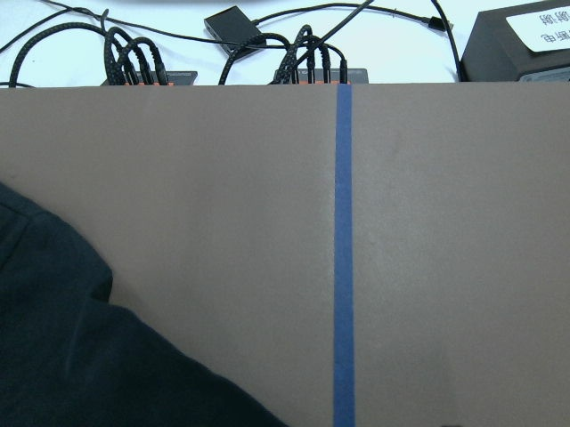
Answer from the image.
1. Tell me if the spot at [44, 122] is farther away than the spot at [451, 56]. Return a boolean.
false
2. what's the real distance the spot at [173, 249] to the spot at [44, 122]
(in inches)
6 inches
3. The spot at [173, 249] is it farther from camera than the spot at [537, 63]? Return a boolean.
false
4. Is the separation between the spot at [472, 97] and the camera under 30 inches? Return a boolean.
true
